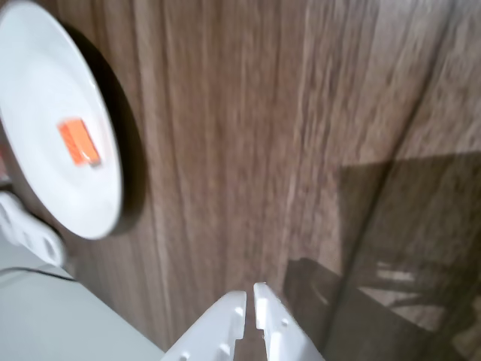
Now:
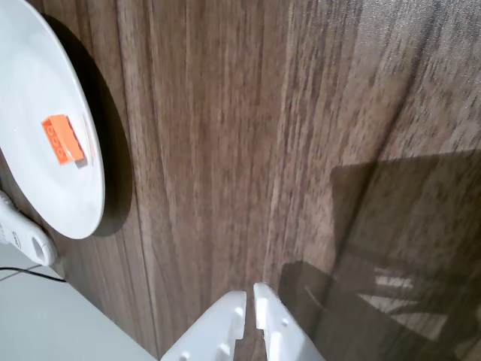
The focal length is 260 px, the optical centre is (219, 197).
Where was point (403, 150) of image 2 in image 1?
[420, 144]
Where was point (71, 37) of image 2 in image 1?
[87, 43]
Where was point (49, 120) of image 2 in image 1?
[63, 122]
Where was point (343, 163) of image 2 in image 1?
[360, 159]
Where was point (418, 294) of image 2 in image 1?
[435, 285]
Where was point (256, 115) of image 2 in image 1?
[273, 114]
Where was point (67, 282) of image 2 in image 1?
[78, 281]
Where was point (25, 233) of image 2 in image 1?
[36, 234]
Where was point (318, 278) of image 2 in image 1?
[334, 272]
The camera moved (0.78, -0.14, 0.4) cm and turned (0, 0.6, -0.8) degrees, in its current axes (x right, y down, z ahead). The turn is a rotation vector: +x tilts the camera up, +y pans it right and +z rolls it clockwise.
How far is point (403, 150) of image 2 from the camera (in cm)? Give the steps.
Match in image 1: (420, 144)
Lens distortion: small
With the camera's turn undone = (420, 144) rotated by (0, -0.6, 0.8) degrees = (416, 147)
Disparity in x = 416 - 403 = 13 px
Pixels from centre = 416 - 219 = 197 px
Depth = (focal length * move right - pixels from centre * move ahead) / disparity = (260 * 0.78 - 197 * 0.4) / 13 = (202.8 - 78.8) / 13 = 124 / 13 = 9.5 cm
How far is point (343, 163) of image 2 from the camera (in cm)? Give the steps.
Match in image 1: (360, 159)
Lens distortion: small
With the camera's turn undone = (360, 159) rotated by (0, -0.6, 0.8) degrees = (357, 161)
Disparity in x = 357 - 343 = 14 px
Pixels from centre = 357 - 219 = 138 px
Depth = (focal length * move right - pixels from centre * move ahead) / disparity = (260 * 0.78 - 138 * 0.4) / 14 = (202.8 - 55.2) / 14 = 147.6 / 14 = 10.5 cm
